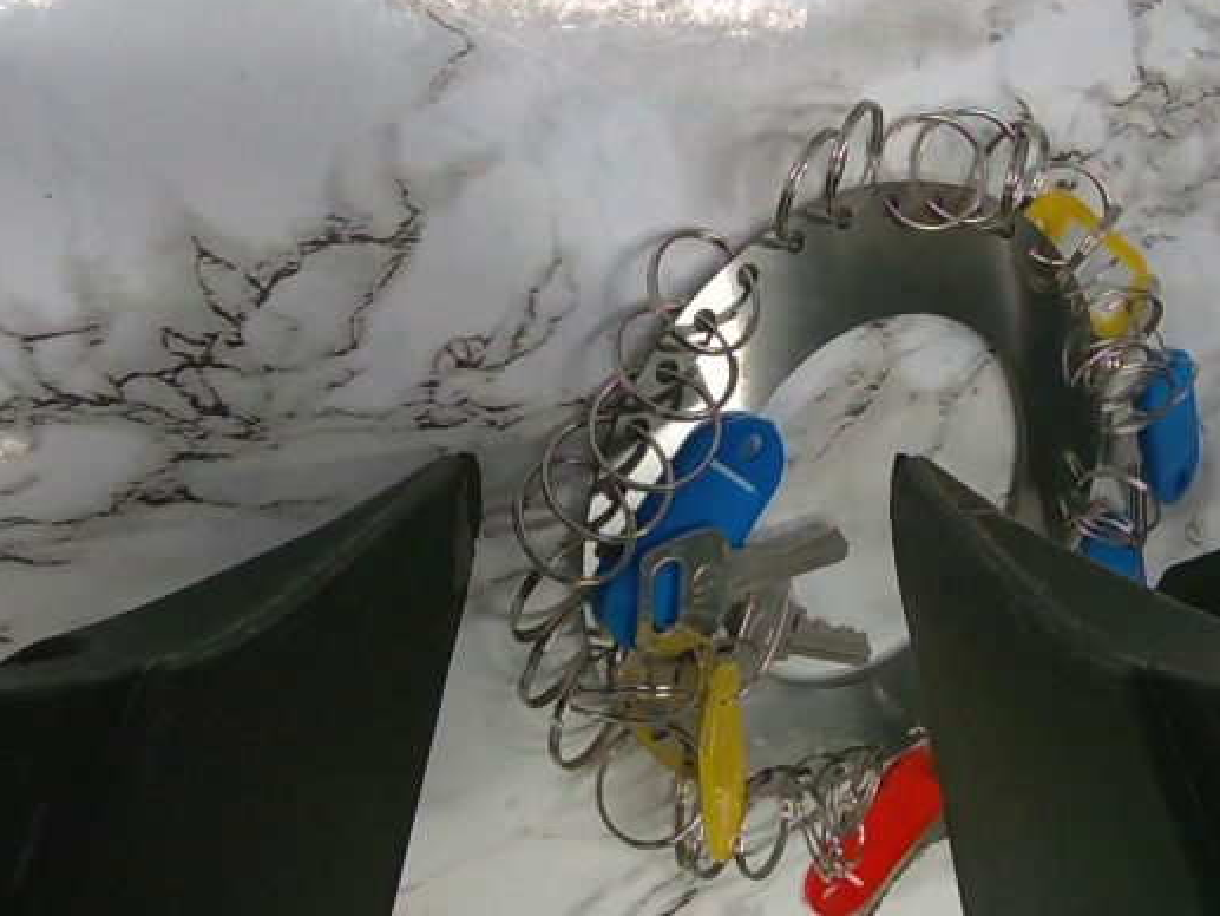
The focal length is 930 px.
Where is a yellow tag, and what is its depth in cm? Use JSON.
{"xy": [720, 749], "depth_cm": 17.6}
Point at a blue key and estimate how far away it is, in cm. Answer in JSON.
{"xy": [737, 485], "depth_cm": 17.4}
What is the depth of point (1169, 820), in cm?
6.0
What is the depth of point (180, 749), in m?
0.070
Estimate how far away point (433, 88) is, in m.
0.135
